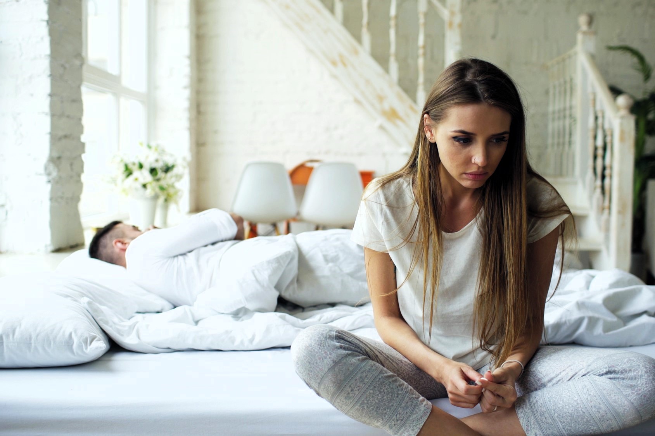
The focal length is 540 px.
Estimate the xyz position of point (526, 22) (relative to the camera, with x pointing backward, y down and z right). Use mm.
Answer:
(-4730, -1721, 1745)

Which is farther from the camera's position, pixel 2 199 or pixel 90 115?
pixel 90 115

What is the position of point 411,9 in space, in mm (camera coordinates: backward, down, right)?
(-4688, -1813, 733)

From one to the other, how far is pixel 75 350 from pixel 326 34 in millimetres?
3141

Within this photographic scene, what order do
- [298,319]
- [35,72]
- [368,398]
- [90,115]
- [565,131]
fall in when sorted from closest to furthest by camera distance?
[368,398]
[298,319]
[35,72]
[90,115]
[565,131]

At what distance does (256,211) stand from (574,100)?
8.24 feet

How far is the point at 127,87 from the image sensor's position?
379cm

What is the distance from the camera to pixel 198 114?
14.7 ft

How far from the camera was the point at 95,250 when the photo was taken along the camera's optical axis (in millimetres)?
2006

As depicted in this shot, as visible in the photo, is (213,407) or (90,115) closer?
(213,407)

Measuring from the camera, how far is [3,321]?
1.28m

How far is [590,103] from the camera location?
3.75 meters

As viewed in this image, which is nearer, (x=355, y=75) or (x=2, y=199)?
(x=2, y=199)

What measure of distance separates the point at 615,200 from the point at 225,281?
9.32 feet

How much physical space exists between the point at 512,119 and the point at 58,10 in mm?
2019

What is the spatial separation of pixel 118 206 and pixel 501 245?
3.09 m

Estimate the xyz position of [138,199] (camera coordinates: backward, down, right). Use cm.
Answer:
(-288, -10, -101)

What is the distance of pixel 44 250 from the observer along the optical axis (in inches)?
88.3

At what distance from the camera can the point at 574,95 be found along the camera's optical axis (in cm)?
402

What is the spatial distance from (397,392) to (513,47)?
4.38m

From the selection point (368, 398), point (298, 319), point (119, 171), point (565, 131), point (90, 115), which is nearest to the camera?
point (368, 398)

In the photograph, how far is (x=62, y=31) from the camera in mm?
2311

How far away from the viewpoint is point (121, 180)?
2.86 meters
